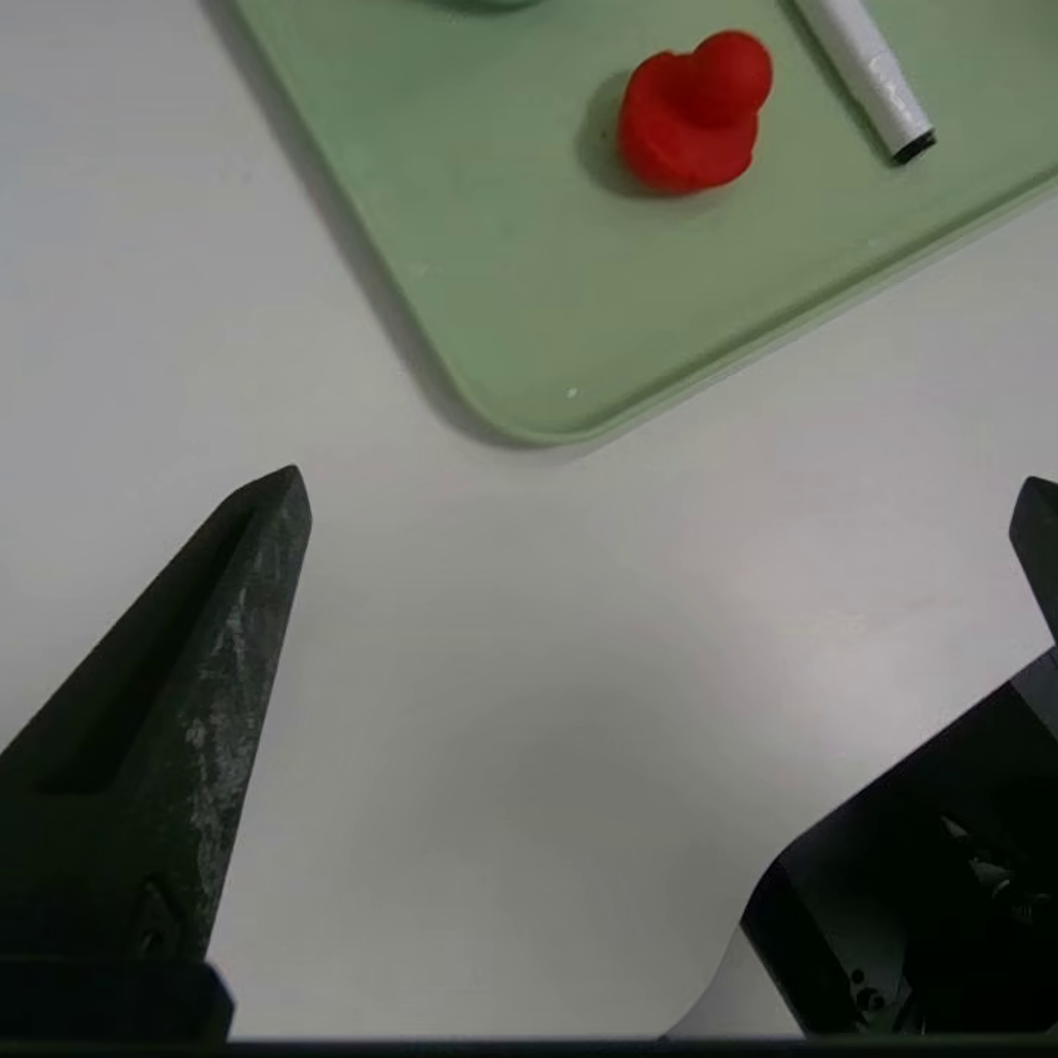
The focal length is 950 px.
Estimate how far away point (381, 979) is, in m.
0.26
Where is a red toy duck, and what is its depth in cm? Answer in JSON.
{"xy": [692, 112], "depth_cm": 28.6}
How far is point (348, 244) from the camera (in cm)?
28.7
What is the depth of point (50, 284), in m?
0.26
